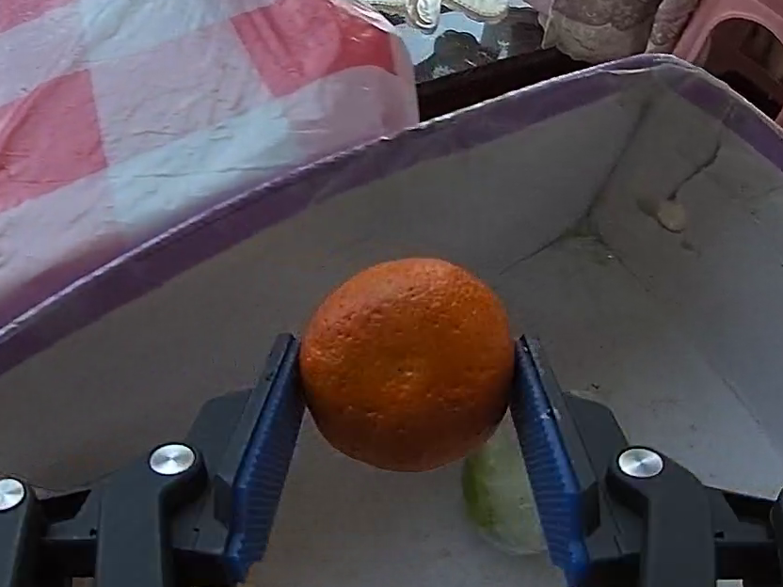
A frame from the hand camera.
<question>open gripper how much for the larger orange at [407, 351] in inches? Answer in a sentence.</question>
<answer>From the image, the width of the larger orange at [407, 351] is estimated at 1.6 inches.</answer>
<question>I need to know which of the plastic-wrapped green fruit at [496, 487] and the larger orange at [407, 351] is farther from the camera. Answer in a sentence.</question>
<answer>Between the plastic-wrapped green fruit at [496, 487] and the larger orange at [407, 351], the greater distance from the camera belongs to the plastic-wrapped green fruit.</answer>
